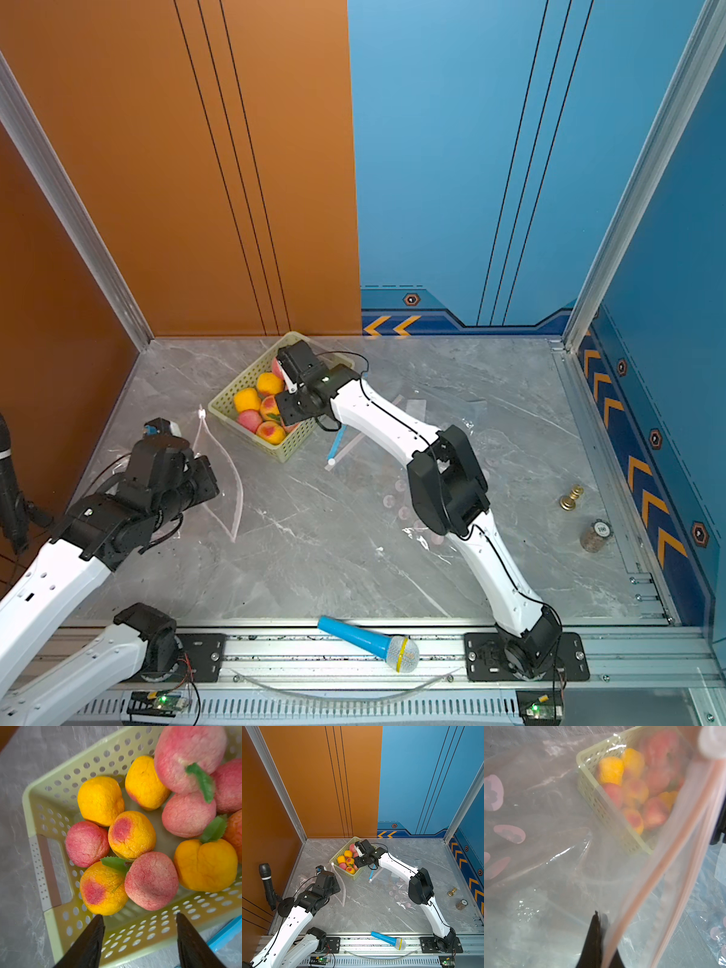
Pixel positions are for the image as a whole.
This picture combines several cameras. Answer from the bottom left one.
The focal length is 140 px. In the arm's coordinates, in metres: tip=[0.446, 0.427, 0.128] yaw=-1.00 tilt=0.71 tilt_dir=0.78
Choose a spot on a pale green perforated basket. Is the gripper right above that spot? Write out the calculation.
Pale green perforated basket: pixel (138, 931)
Where the gripper would land: (148, 907)
Gap right in the image ≈ -0.013 m
Gap up in the image ≈ -0.025 m
Image right, in the arm's axes = (cos(yaw), sin(yaw)) = (cos(-1.00), sin(-1.00)) = (0.540, -0.841)
Image up, in the arm's axes = (-sin(yaw), cos(yaw)) = (0.841, 0.540)
Move = gap right × image right + gap up × image up = -0.013 × (0.540, -0.841) + (-0.025) × (0.841, 0.540) = (-0.028, -0.003) m
New position = tip + move = (0.446, 0.427) + (-0.028, -0.003) = (0.418, 0.424) m
Length of the move = √((-0.028)² + (-0.003)²) = 0.028 m
Lined up (within 0.02 m)? 0.028 ≥ 0.02, so no
